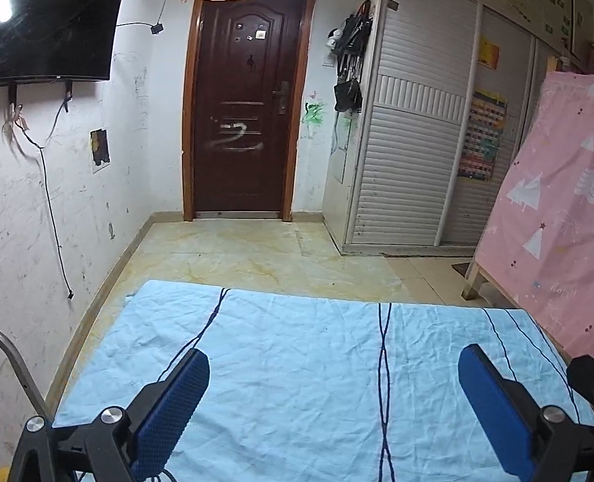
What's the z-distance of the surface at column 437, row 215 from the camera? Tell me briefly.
204.5 cm, roughly.

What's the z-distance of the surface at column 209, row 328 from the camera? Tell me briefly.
32.3 cm, roughly.

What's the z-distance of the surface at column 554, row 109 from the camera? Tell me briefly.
110.0 cm, roughly.

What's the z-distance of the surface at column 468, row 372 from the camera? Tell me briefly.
9.2 cm, roughly.

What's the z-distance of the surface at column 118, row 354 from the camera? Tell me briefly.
26.8 cm, roughly.

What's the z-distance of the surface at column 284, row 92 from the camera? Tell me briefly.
215.4 cm, roughly.

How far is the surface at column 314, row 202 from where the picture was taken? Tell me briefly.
Roughly 255.3 cm.

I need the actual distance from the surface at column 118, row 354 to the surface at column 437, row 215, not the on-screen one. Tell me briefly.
About 215.9 cm.

